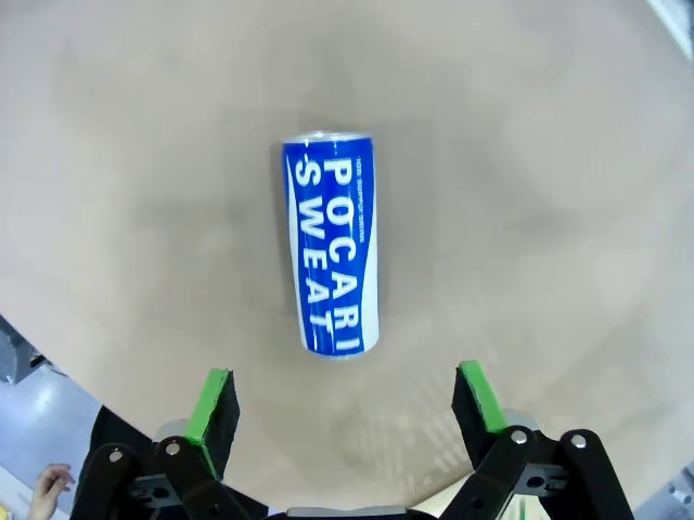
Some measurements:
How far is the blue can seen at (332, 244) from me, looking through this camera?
20.9 cm
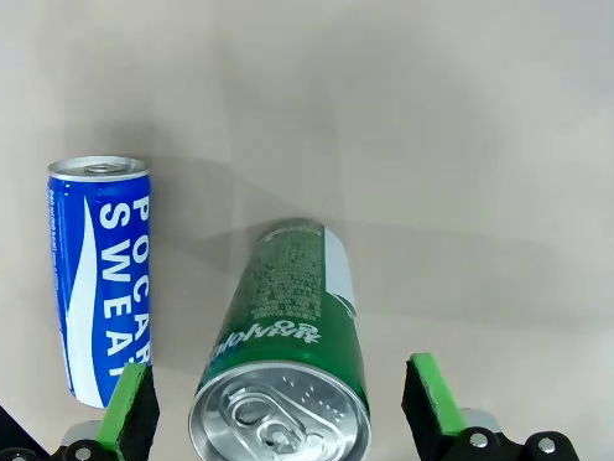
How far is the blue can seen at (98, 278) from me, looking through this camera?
19.5 cm
